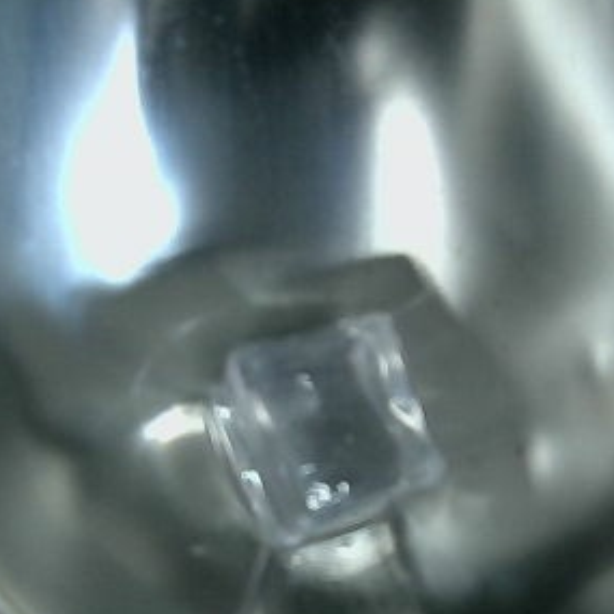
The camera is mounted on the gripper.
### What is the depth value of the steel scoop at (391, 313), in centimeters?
about 13.8 centimeters

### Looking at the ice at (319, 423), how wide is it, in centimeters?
about 2.7 centimeters

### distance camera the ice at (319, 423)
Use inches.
about 5.2 inches

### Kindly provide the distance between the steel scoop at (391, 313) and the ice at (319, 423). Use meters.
about 0.019 meters

